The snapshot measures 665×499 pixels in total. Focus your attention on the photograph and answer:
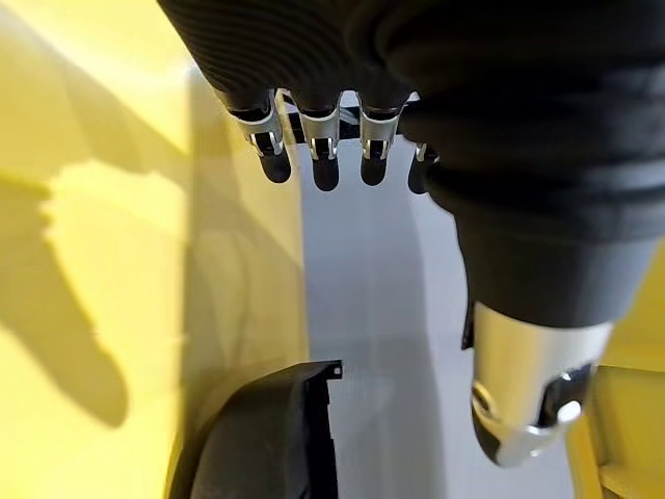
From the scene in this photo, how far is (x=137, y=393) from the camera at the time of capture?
0.134 m

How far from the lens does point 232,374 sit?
0.222 m

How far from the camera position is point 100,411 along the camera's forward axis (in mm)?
115

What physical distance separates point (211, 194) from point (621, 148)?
21.6 cm

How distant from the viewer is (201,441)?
17.5cm

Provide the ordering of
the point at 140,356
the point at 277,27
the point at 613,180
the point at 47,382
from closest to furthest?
the point at 613,180
the point at 277,27
the point at 47,382
the point at 140,356

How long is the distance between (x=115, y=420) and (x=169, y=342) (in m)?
0.042

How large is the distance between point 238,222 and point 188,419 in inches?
5.84

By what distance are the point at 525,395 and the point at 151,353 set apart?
0.473ft

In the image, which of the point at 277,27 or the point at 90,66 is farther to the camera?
the point at 90,66

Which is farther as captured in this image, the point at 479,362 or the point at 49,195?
the point at 49,195

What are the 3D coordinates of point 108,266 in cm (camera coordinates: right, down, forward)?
(-8.9, -0.1, 12.5)

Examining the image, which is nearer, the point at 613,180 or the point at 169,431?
the point at 613,180

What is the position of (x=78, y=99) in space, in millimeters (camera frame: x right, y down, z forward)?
(-95, -61, 118)

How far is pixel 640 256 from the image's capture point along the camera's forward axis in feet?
0.172

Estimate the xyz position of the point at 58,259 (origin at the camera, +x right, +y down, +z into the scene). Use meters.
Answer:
(-0.091, -0.003, 0.105)

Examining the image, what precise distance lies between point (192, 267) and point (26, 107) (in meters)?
0.100

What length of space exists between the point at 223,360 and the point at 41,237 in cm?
13.3

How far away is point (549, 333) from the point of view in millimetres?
62

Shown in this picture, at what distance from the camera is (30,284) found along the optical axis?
95 millimetres

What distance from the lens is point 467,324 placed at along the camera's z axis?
79mm

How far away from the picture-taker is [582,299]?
56 millimetres

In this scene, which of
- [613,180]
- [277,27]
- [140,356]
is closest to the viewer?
[613,180]
